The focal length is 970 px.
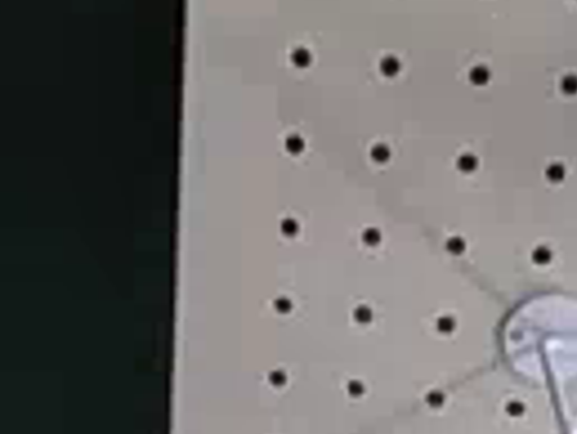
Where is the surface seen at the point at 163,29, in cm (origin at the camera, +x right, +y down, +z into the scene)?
(-4.3, -6.5, 34.0)

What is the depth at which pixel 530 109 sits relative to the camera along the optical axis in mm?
316

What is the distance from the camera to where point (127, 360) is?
380mm

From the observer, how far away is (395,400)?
350 mm

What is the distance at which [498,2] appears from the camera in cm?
30.8

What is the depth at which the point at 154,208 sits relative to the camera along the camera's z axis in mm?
360

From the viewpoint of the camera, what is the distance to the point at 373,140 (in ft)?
1.068

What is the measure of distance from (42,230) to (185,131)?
0.250 feet

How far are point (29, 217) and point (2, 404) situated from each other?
0.083m

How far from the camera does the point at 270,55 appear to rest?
323 millimetres

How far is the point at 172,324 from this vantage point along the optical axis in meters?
0.372

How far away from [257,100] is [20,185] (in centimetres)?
10.1

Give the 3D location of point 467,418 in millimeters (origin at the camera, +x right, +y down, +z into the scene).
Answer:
(65, 73, 348)

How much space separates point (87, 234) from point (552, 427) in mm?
185

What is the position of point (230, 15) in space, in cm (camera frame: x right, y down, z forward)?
(-1.9, -6.5, 32.1)

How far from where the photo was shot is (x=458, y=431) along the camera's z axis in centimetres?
35.0

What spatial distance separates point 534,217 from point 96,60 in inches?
6.35

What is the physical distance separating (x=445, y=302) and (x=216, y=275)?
0.266 feet
